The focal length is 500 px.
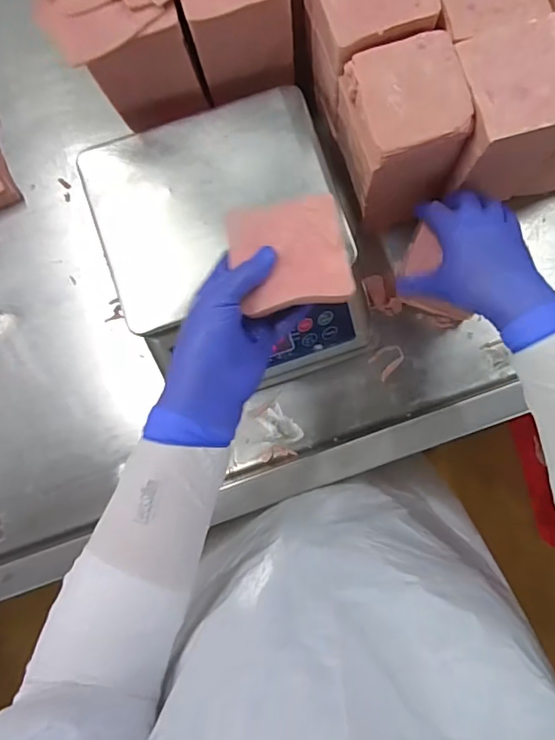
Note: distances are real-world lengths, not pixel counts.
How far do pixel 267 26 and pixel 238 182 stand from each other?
5.34 inches

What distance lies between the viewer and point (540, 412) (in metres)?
0.362

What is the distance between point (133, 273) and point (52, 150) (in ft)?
0.910

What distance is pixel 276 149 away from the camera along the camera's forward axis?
45.9 centimetres

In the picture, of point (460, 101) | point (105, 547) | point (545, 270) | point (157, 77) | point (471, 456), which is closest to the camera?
point (105, 547)

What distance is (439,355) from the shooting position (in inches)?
22.46

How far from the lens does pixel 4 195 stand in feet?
1.985

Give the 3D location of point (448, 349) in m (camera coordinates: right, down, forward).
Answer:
(0.204, -0.025, 0.570)

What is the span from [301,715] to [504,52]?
0.471 metres

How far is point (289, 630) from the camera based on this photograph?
274 mm

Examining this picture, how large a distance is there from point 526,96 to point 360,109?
133 millimetres

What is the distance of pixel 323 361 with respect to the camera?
54.3 cm

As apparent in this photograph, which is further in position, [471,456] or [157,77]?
[471,456]

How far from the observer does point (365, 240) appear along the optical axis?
0.578 metres

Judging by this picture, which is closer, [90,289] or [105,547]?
[105,547]

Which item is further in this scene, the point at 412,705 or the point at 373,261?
the point at 373,261

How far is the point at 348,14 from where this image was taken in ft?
1.278

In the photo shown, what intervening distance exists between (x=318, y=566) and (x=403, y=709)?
0.123 metres

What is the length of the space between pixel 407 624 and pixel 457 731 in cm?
6.7

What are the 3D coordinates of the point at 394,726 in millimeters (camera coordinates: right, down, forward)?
(50, 151, 210)

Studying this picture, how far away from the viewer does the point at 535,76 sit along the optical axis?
1.240ft

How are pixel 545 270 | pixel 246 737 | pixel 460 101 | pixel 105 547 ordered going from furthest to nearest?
pixel 545 270, pixel 460 101, pixel 105 547, pixel 246 737

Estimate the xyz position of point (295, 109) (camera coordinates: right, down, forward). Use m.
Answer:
(0.019, -0.245, 0.464)
